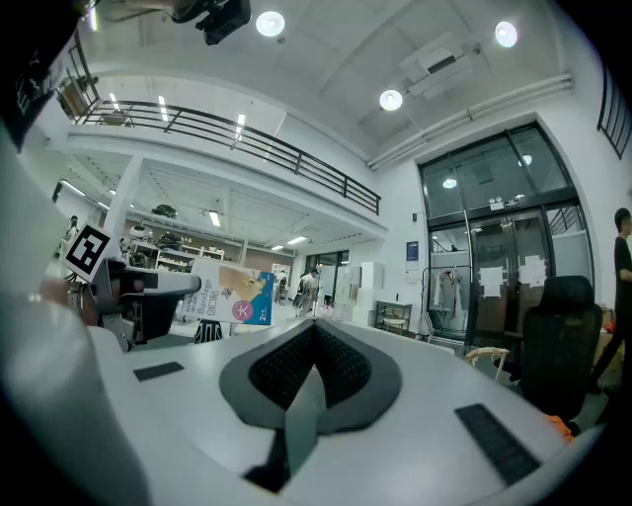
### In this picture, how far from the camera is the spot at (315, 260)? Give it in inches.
approx. 256.6 inches

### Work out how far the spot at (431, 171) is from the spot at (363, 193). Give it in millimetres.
approx. 1962 millimetres

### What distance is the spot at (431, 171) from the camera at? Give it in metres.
approx. 3.138 metres

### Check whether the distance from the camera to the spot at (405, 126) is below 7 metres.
yes

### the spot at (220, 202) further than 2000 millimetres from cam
yes

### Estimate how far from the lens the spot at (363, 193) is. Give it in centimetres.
approx. 367.1 centimetres

